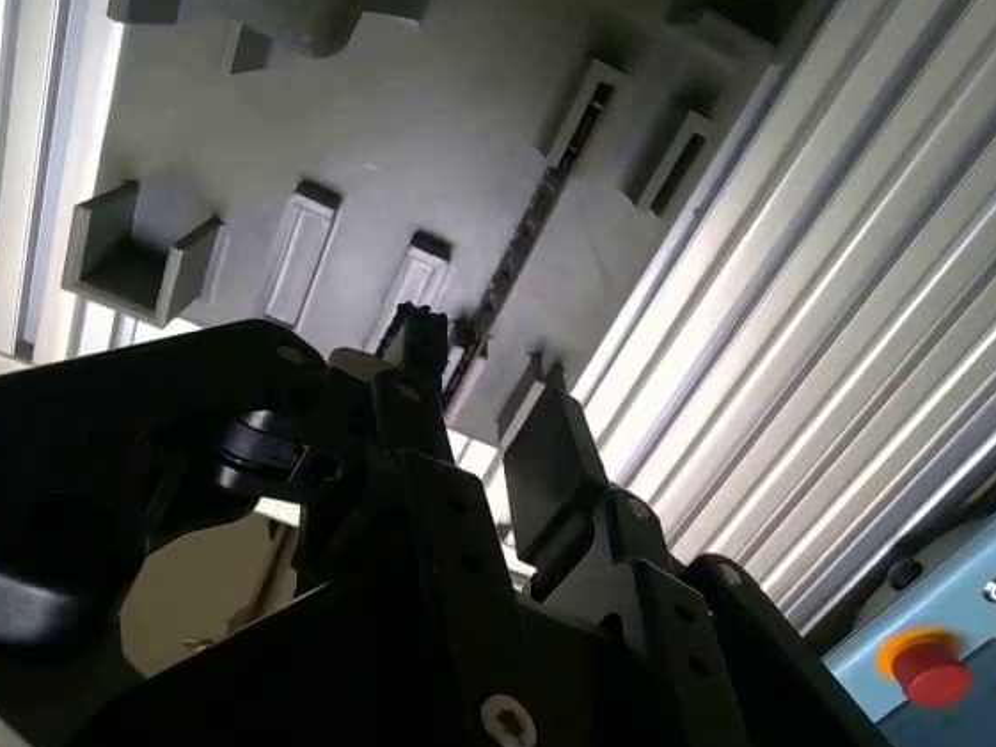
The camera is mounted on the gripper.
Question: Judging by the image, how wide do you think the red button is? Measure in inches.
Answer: 1.1 inches.

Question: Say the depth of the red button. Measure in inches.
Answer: 12.2 inches.

